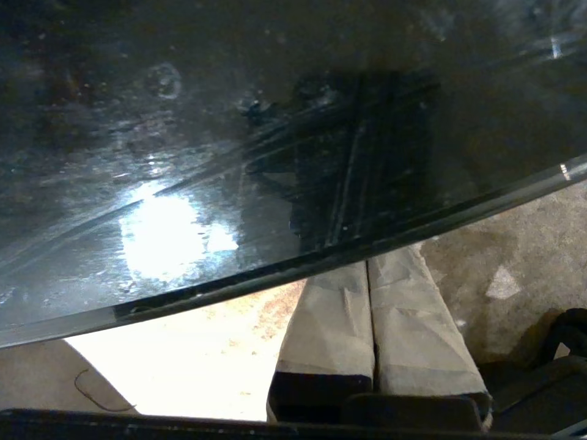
**Question:** From this vantage point, how far off is the surface at (229, 337) (cm)?
**Answer:** 55.3

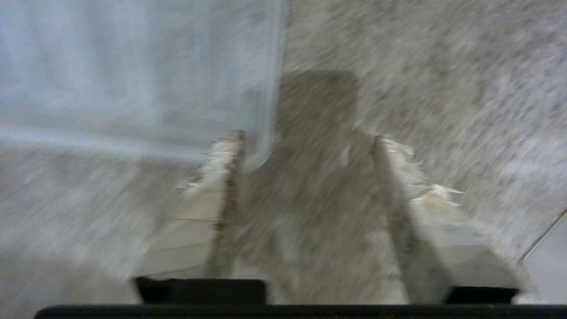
**Question:** From this vantage point, how far off is the surface at (54, 89) (cm)?
**Answer:** 17.8

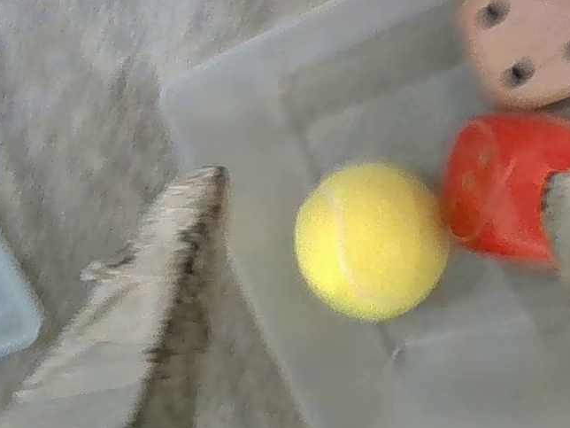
**Question:** From this vantage point, how far off is the surface at (449, 112) (cm)?
**Answer:** 25.6

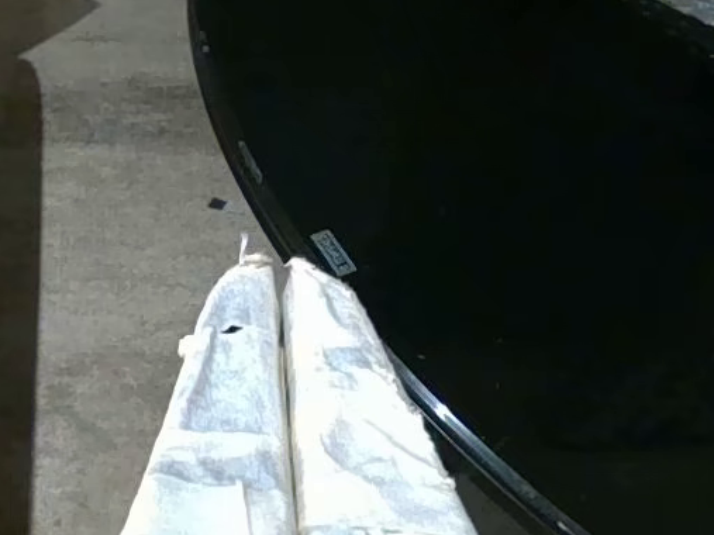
**Question:** From this vantage point, how far off is the surface at (540, 499) (cm)?
**Answer:** 35.1

